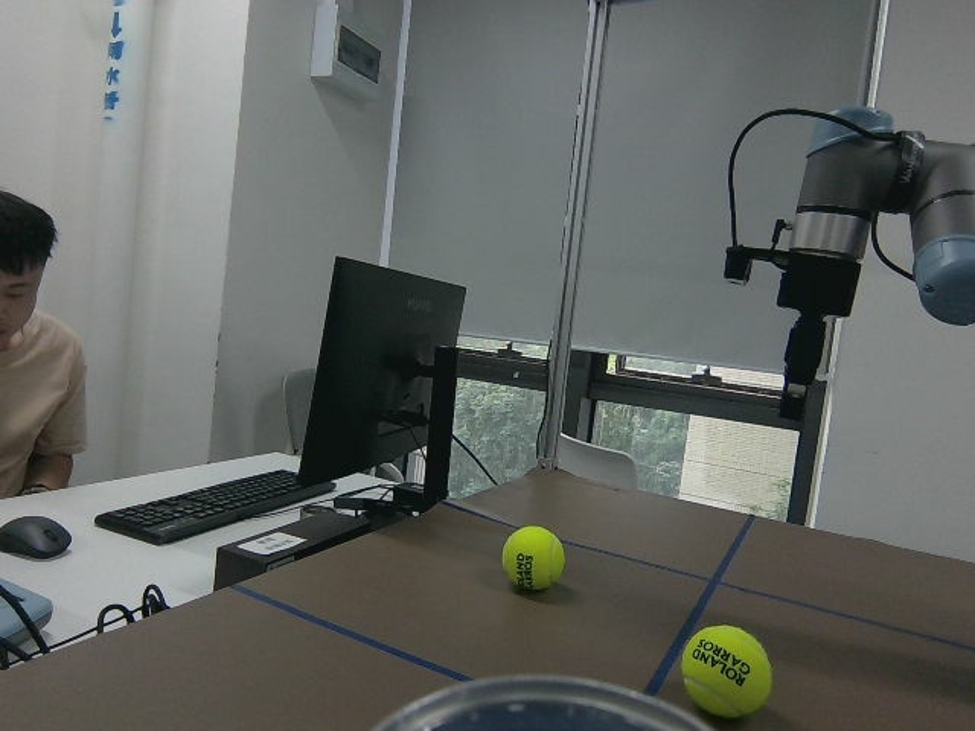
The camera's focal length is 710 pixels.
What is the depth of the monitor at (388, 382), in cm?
114.8
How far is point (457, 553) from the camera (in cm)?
85.5
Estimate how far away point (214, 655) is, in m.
0.559
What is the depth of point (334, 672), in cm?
55.5
